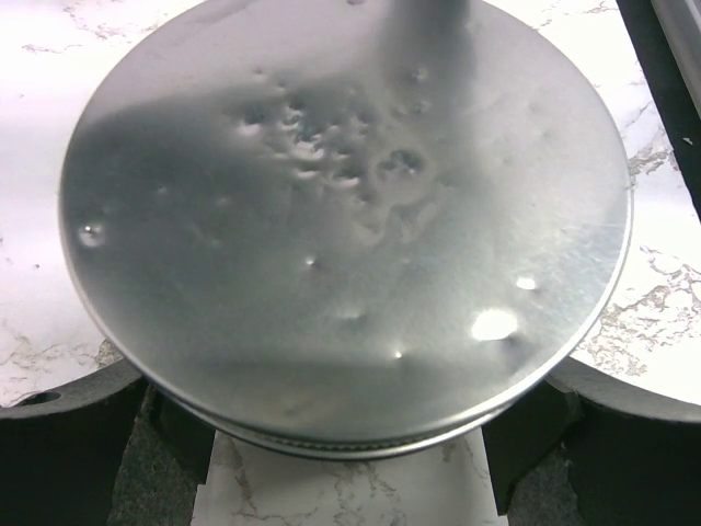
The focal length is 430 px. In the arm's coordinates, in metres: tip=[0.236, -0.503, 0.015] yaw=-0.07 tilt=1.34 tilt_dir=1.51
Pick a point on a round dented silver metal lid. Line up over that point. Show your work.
Round dented silver metal lid: at (346, 214)
Spot straight below the gripper: (352, 318)
Error right in the picture ≈ 0.002 m
Error up in the picture ≈ -0.014 m (as if seen from straight overhead; perspective puts the point's pixel above the landing spot)
Picture right, in the arm's axes = (cos(yaw), sin(yaw)) = (cos(-0.07), sin(-0.07)) = (0.998, -0.070)
Picture up, in the arm's axes = (-sin(yaw), cos(yaw)) = (0.070, 0.998)
Move = error right × picture right + error up × picture up = 0.002 × (0.998, -0.070) + (-0.014) × (0.070, 0.998) = (0.001, -0.014) m
New position = tip + move = (0.236, -0.503) + (0.001, -0.014) = (0.237, -0.517) m
Length of the move = √(0.001² + (-0.014)²) = 0.014 m
Already lined up (within 0.02 m)? 0.014 < 0.02, so yes
